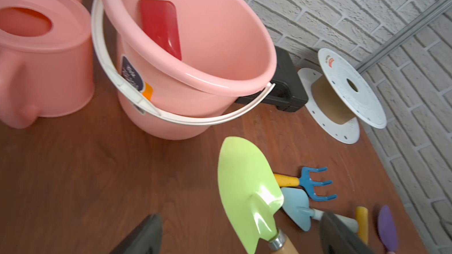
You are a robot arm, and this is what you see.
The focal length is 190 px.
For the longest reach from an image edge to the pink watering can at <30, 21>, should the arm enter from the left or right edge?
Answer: Right
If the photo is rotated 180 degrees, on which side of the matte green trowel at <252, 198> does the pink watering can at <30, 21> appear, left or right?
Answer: Right
